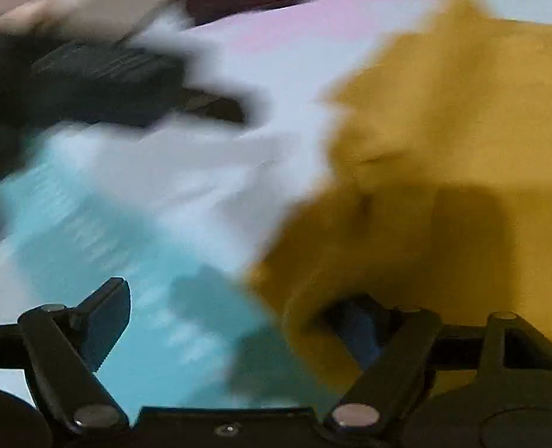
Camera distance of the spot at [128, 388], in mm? 209 millimetres
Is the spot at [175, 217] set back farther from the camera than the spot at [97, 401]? yep
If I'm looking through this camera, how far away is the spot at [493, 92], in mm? 208 millimetres
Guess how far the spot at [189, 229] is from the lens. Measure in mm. 263 millimetres
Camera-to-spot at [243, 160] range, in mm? 283 millimetres
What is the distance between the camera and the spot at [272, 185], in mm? 257 millimetres
